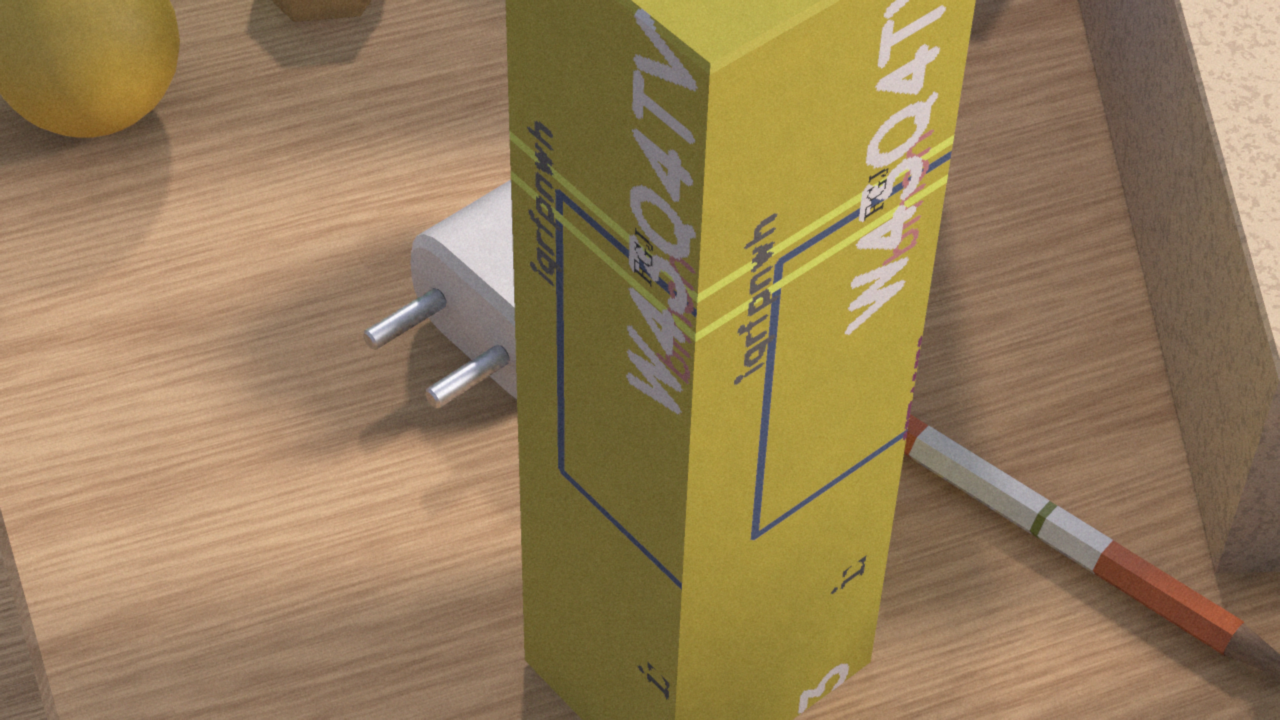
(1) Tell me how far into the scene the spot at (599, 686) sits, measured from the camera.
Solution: 16.5 inches
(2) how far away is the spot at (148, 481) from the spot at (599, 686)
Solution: 4.0 inches
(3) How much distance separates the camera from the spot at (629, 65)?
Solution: 12.1 inches
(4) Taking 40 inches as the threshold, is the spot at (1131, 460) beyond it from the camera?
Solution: nope
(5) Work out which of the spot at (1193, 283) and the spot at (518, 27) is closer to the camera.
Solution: the spot at (518, 27)
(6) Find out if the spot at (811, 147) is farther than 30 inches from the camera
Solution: nope
